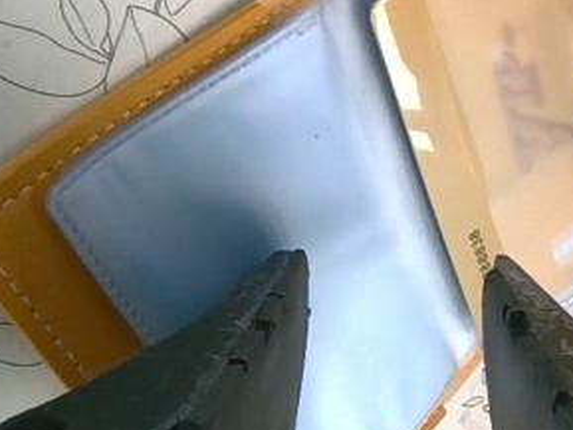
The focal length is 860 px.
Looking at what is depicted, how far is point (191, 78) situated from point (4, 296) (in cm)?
4.2

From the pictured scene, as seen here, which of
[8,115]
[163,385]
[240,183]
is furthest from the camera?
[240,183]

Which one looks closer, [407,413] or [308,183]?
[308,183]

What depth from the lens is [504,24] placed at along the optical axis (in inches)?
6.43

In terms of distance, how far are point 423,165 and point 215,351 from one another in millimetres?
77

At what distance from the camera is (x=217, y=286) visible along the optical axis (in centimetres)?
14.6

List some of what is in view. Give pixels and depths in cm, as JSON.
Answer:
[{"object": "orange-tan credit card", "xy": [528, 107], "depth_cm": 17.2}]

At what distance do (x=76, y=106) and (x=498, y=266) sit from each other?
7.2 cm

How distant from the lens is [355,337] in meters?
0.168

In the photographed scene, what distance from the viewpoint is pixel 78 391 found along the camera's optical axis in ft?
0.291

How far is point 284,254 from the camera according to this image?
0.142 meters

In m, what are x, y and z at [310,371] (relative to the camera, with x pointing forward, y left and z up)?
(0.164, -0.005, -0.029)

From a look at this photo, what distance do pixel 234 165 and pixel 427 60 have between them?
1.69 inches

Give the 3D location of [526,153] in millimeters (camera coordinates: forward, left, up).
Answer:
(176, -51, 13)

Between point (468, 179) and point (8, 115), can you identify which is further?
point (468, 179)

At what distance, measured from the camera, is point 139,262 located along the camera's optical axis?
137 mm

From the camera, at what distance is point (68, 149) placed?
128 millimetres

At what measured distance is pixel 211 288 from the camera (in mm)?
145
